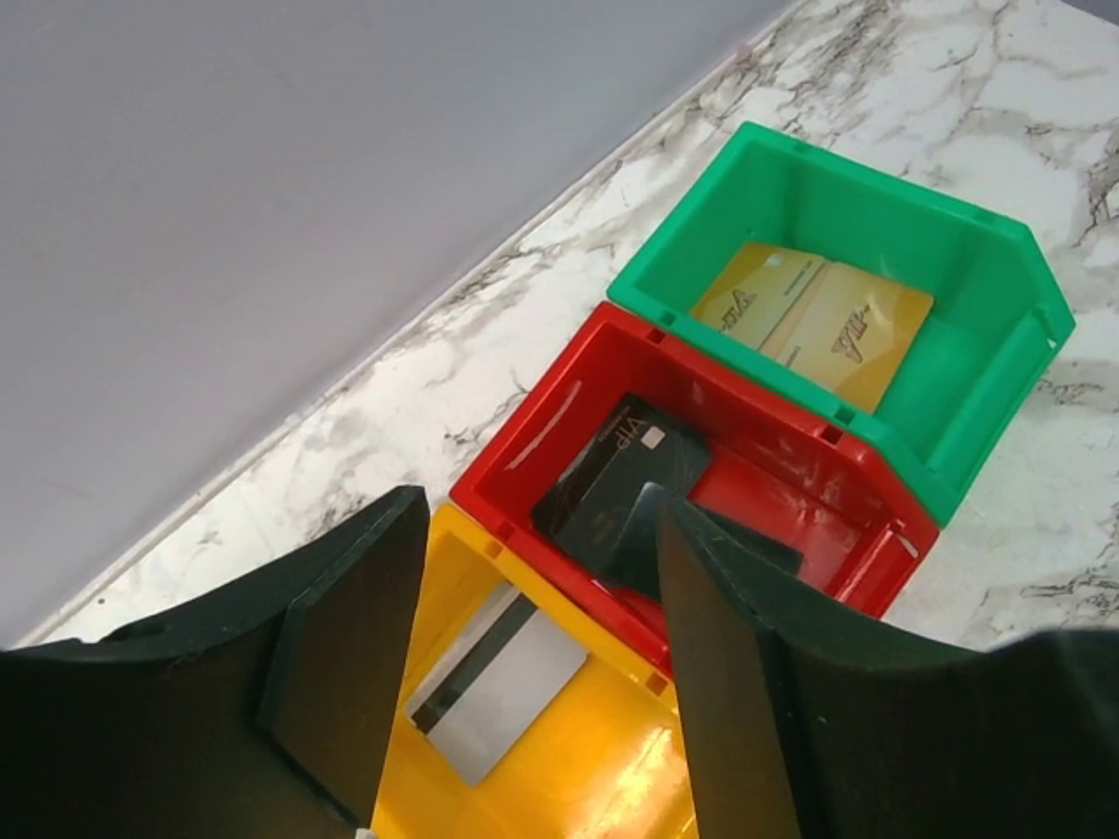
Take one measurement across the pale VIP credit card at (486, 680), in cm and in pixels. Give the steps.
Actual size: about 5.5 cm
Opposite edges: (450, 649), (532, 721)
Size in the image = sqrt((532 - 450)^2 + (721 - 649)^2) = 109 px
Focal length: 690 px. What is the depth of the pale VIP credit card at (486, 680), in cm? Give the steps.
Distance from the camera = focal length * actual size / size in the image = 690 * 5.5 / 109 = 34.8 cm
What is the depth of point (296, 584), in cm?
9.2
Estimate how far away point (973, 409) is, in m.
0.301
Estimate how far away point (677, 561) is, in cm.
12.7
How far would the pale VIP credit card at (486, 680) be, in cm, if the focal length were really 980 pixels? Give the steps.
Distance from the camera = focal length * actual size / size in the image = 980 * 5.5 / 109 = 49.4 cm
